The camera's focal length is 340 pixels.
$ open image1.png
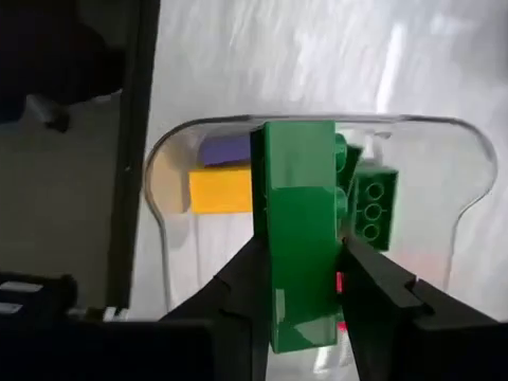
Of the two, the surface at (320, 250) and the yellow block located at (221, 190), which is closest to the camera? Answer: the surface at (320, 250)
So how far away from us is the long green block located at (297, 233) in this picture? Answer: approximately 0.095 m
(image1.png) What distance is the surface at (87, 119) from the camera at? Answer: approximately 0.837 m
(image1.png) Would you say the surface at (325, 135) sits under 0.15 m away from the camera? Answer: yes
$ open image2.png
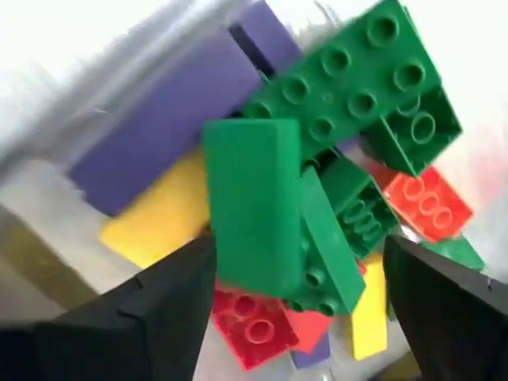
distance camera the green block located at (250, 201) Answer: approximately 0.121 m
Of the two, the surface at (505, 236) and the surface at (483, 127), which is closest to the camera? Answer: the surface at (483, 127)
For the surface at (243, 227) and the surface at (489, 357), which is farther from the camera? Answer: the surface at (243, 227)
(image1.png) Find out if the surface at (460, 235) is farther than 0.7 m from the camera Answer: no
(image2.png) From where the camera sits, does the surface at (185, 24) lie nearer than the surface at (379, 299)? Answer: yes
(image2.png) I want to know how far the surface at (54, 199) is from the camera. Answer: approximately 0.172 m
